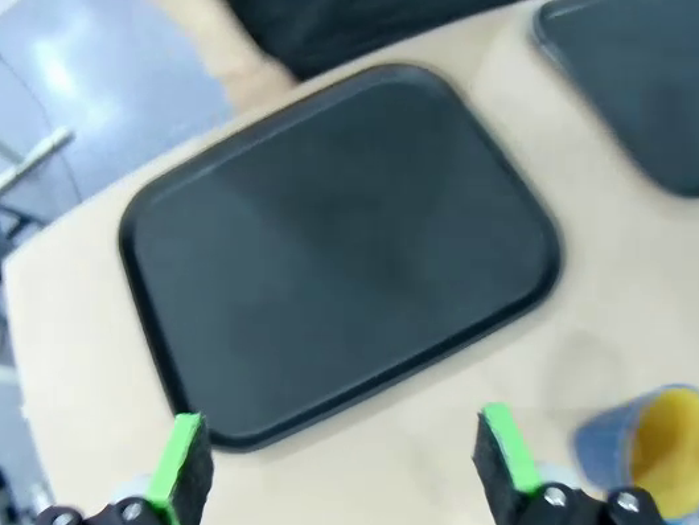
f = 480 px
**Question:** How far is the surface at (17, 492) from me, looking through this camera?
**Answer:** 1.206 m

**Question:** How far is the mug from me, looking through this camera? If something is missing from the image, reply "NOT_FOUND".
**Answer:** 0.263 m

